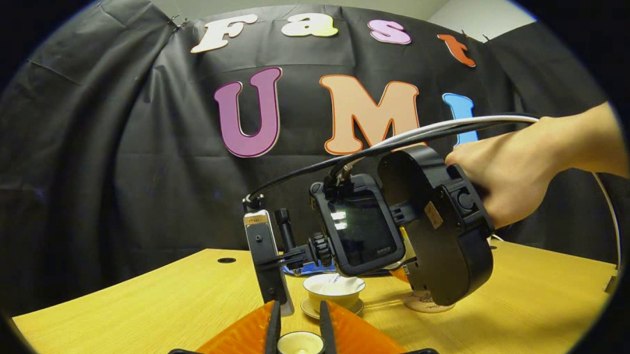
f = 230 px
Input: How far does the wooden table at pixel (147, 314) lie from the point of view of this shot?
A) 4.3 in B) 2.4 in C) 1.4 in D) 7.6 in
Output: D
Input: Work out how much farther point (347, 70) lies from the camera than the tan teacup lid at pixel (301, 351) does.
A) 24.4 in B) 42.9 in
Output: A
Input: how far away is point (305, 316) from the tan teacup lid at pixel (301, 351)
A) 8.2 in B) 3.8 in C) 38.5 in D) 17.7 in
Output: A
Input: What distance separates point (232, 117) from the camera?
A) 26.9 in B) 18.9 in
Output: A
Input: Give me the depth of point (257, 284).
A) 14.7 in B) 6.8 in
Output: A
Input: Length of the straight line joining point (232, 117) and the wooden table at pixel (147, 314)?
A) 26.2 in B) 56.8 in
Output: A
Input: When you look at this photo, can you tell me which of the two, point (237, 76) or point (462, 346), is positioned farther away from the camera that took it?
A) point (462, 346) B) point (237, 76)
Output: B
Input: Q: distance between point (237, 76) and point (257, 284)?
A) 63.3 in B) 43.3 in C) 20.3 in D) 29.7 in
Output: D
